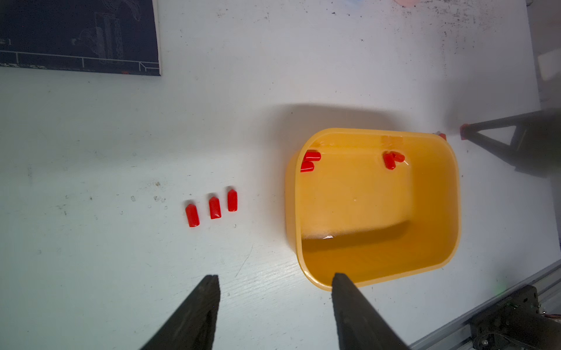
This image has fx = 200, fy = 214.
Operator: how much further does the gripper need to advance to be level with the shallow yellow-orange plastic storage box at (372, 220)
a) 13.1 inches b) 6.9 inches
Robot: b)
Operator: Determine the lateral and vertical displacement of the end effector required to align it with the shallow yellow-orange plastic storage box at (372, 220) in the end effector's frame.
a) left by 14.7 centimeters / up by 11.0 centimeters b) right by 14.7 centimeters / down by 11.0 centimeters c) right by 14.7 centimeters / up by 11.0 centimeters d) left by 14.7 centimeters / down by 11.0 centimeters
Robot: b)
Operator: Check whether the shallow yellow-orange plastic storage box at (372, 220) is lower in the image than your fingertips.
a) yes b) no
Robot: b)
